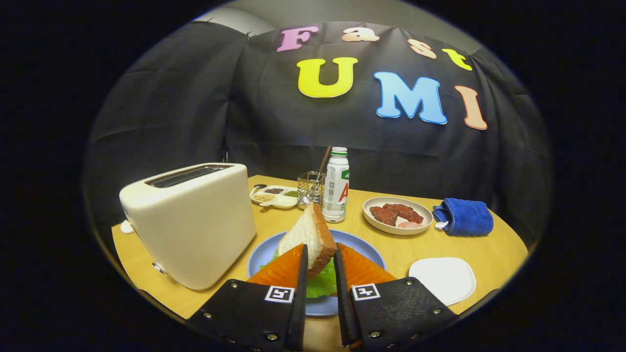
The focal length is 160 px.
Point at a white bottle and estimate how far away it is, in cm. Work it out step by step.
Position in the image: (336, 186)
Opposite edges: (324, 183), (348, 186)
Span in pixels = sqrt((348 - 324)^2 + (186 - 183)^2) = 24 px
Real span: about 5.7 cm
Distance from the camera = focal length * real span / span in pixels = 160 * 5.7 / 24 = 38.0 cm
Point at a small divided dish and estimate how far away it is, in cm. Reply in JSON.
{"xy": [274, 195], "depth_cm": 50.1}
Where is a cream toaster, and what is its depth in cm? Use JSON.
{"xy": [189, 222], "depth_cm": 12.5}
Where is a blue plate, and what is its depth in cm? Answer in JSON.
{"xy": [362, 249], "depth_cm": 26.1}
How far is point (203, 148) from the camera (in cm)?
73.1
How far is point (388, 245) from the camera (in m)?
0.291
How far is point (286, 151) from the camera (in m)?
0.774
